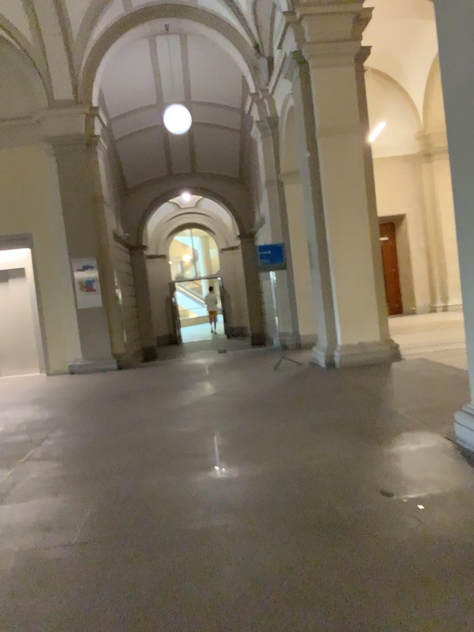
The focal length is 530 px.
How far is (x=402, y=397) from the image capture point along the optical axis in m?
4.86

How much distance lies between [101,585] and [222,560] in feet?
1.73

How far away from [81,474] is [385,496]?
6.97 ft

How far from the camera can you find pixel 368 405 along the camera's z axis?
4777 millimetres

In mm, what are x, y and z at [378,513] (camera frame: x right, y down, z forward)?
(698, 996, 2646)

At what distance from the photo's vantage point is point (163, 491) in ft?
10.7

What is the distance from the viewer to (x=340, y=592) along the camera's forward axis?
202 centimetres

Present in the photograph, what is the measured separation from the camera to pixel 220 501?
303 cm

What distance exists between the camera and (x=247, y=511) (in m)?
2.85

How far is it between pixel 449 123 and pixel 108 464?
329cm

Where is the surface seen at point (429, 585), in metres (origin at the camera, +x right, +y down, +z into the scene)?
(0.73, 1.03, 2.02)

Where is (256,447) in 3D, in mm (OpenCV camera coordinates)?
(141, 996, 3975)

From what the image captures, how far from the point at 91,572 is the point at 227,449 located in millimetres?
1714

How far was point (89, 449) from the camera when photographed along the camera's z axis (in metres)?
4.34

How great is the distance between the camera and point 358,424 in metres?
4.22

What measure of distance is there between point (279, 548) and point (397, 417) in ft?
7.15

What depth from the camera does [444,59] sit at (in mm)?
3252
